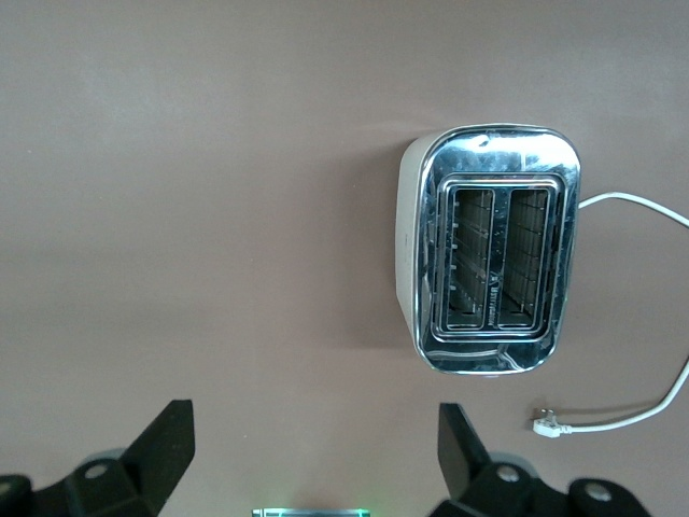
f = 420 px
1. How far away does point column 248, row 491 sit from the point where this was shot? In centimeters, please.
68.2 cm
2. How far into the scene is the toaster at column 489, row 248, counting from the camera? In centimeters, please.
40.1 cm
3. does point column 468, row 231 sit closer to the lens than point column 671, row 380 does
yes
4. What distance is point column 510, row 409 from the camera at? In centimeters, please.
64.6 cm
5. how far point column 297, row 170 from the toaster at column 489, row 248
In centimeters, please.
27.5 cm
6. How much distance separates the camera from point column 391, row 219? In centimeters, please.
57.0 cm
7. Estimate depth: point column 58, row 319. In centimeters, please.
60.2 cm
